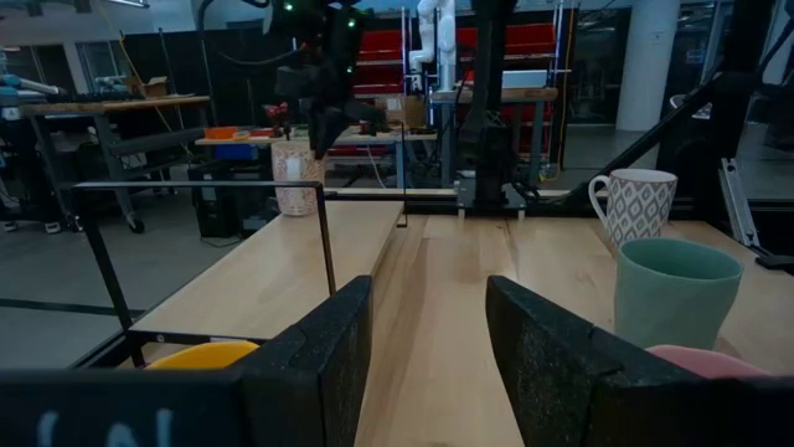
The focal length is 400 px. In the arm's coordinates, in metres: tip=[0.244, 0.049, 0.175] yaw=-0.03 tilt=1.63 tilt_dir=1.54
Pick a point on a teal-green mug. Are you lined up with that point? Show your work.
Teal-green mug: pixel (676, 287)
Where the gripper would land if it went straight down: below the picture
Error right in the picture ≈ 0.199 m
Error up in the picture ≈ 0.181 m
Picture right, in the arm's axes = (cos(yaw), sin(yaw)) = (cos(-0.03), sin(-0.03)) = (1.000, -0.030)
Picture up, in the arm's axes = (-sin(yaw), cos(yaw)) = (0.030, 1.000)
Move = error right × picture right + error up × picture up = 0.199 × (1.000, -0.030) + 0.181 × (0.030, 1.000) = (0.204, 0.175) m
Target = tip + move = (0.244, 0.049) + (0.204, 0.175) = (0.448, 0.224) m
Distance to move = √(0.204² + 0.175²) = 0.269 m
Lined up (within 0.02 m)? 0.269 ≥ 0.02, so no
